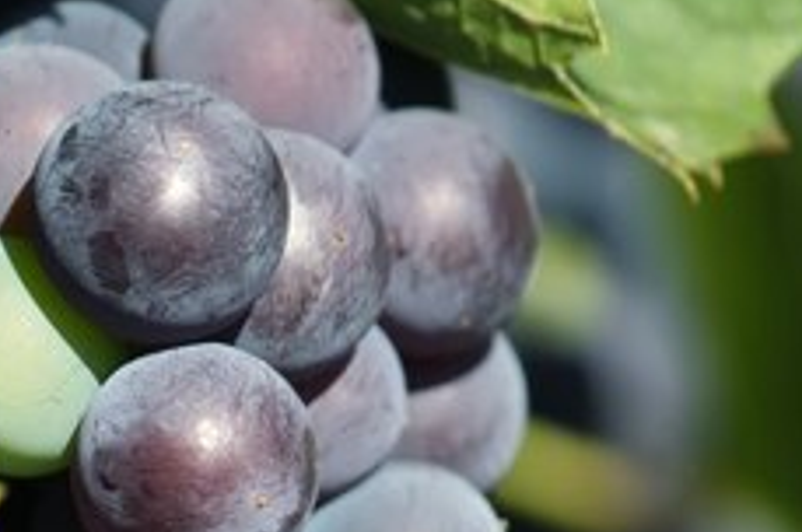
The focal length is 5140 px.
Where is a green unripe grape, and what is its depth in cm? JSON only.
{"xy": [8, 355], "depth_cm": 31.6}
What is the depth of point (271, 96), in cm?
33.0
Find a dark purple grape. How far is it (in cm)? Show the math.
Location: (162, 211)
Opposite edges: (117, 89), (208, 337)
Apparent size = √((208 - 117)² + (337 - 89)²) = 264 px
Real size ≈ 1.6 cm
Distance = focal length · real size / apparent size = 5140 · 1.6 / 264 = 31.2 cm
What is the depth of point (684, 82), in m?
0.362
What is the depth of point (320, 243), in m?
0.322
